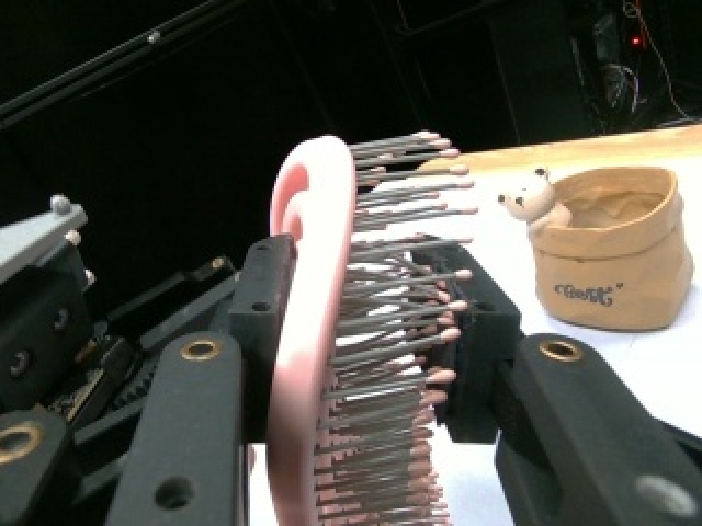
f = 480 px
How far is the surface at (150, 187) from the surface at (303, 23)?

0.653 meters

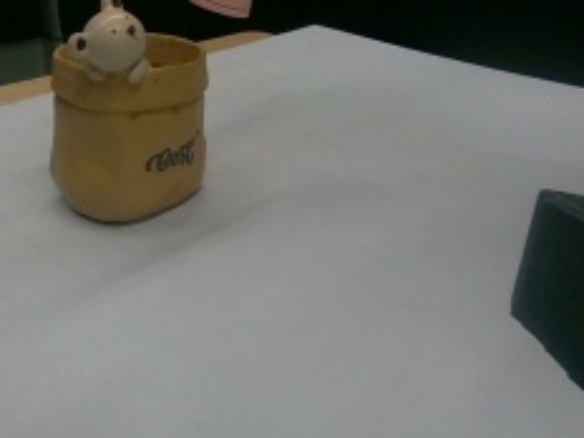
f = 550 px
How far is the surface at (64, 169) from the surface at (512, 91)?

0.428 meters

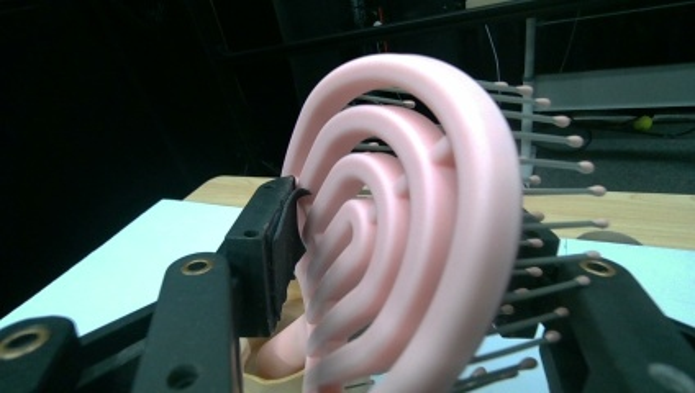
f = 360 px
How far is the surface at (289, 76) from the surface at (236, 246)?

1.322 meters

